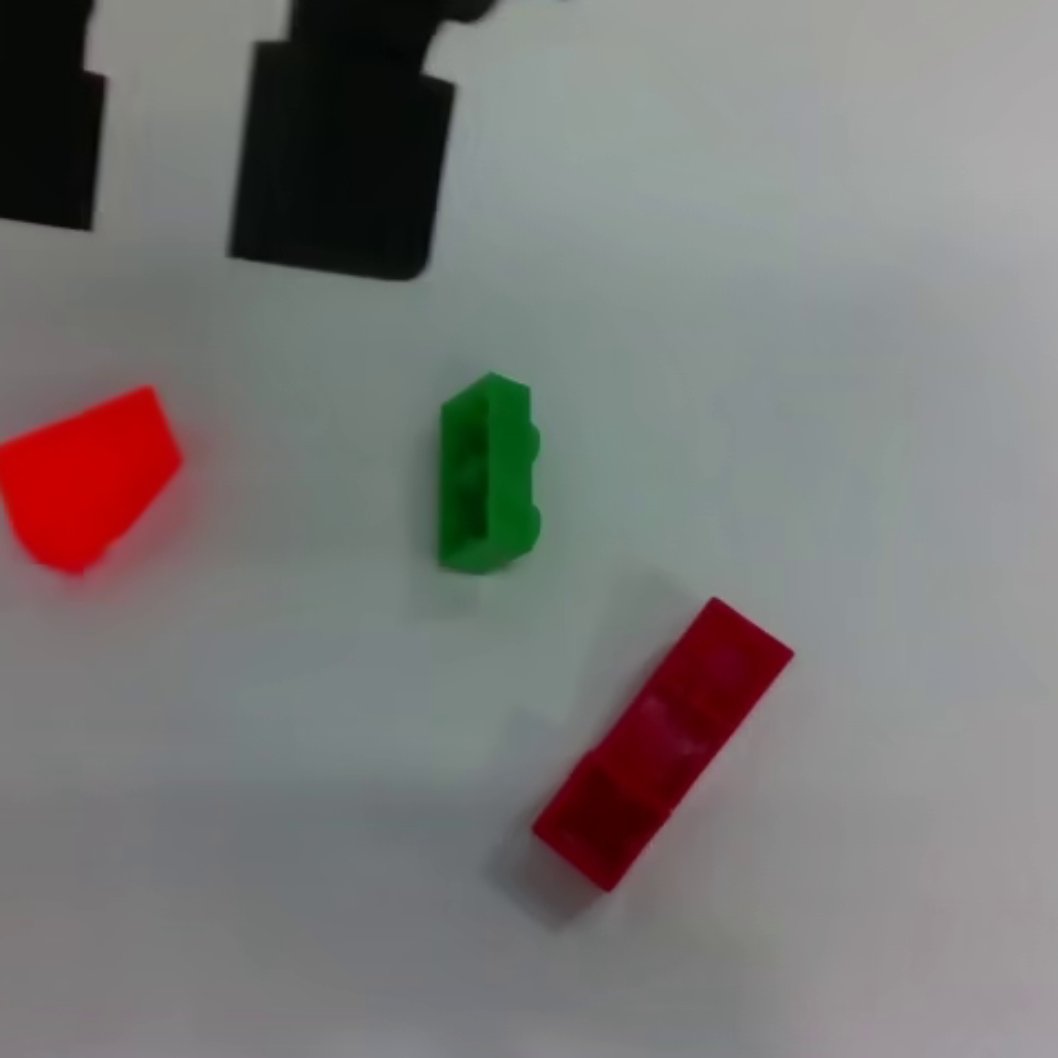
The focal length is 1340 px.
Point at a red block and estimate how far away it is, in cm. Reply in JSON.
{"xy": [633, 781], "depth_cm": 20.8}
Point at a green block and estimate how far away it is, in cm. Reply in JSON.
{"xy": [490, 523], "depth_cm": 21.9}
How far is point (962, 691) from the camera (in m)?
0.218
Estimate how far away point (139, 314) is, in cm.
25.6
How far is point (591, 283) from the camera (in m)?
0.250
